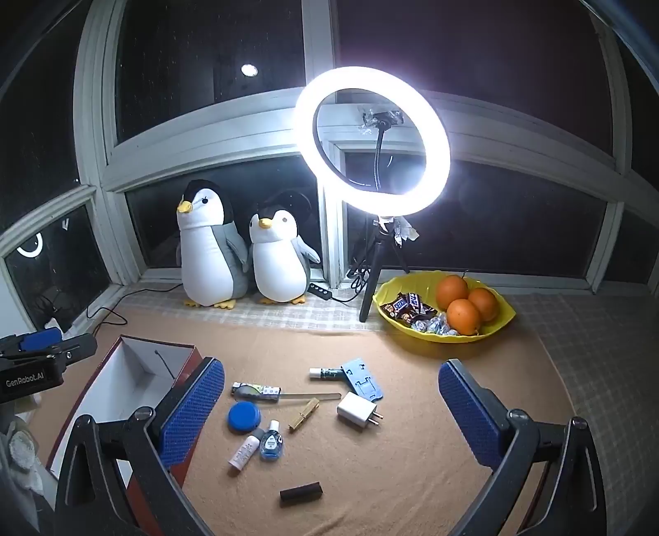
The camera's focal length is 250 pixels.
The spot at pixel (122, 302) farther than the spot at pixel (513, 156) by? Use a full sentence.
Answer: From the viewpoint, the spot at pixel (122, 302) is farther than the spot at pixel (513, 156) by approximately 226 mm.
The spot at pixel (397, 166) farther than the spot at pixel (412, 419) by? Use a full sentence.
Answer: From the viewpoint, the spot at pixel (397, 166) is farther than the spot at pixel (412, 419) by approximately 157 mm.
The spot at pixel (198, 111) is how far from the camera? Use a full sentence.
Answer: The z-distance from the camera to the spot at pixel (198, 111) is 411 mm.
Find the real distance, not the image one, between the spot at pixel (198, 111) and the spot at pixel (397, 166). Use a full sentence.
Answer: The vector from the spot at pixel (198, 111) to the spot at pixel (397, 166) has a length of 463 mm.
What's the depth to the spot at pixel (354, 69)? Use a full sentence.
Answer: The camera is separated from the spot at pixel (354, 69) by 230 mm.
Along the viewing direction, how far away is the spot at pixel (348, 195)? Use a full sentence.
Answer: The z-distance from the camera to the spot at pixel (348, 195) is 436 mm.
